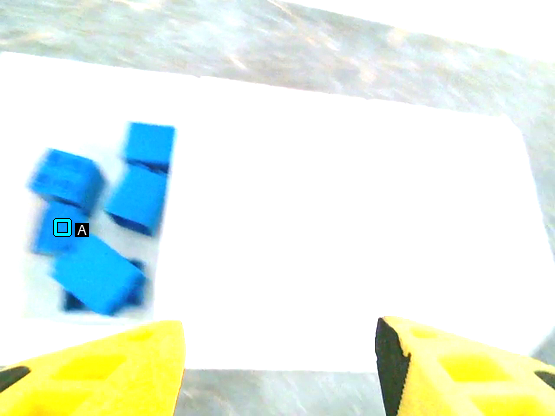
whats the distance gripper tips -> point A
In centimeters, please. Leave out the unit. 19.1
